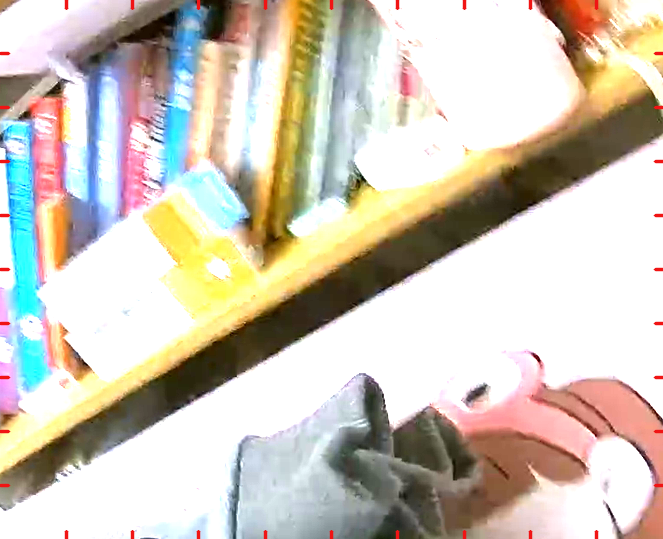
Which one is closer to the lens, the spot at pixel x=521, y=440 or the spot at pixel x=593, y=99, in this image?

The spot at pixel x=521, y=440 is closest.

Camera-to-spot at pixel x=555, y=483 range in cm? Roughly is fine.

It's 19 cm away.

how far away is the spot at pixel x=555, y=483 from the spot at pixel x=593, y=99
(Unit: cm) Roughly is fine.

Estimated: 25 cm.

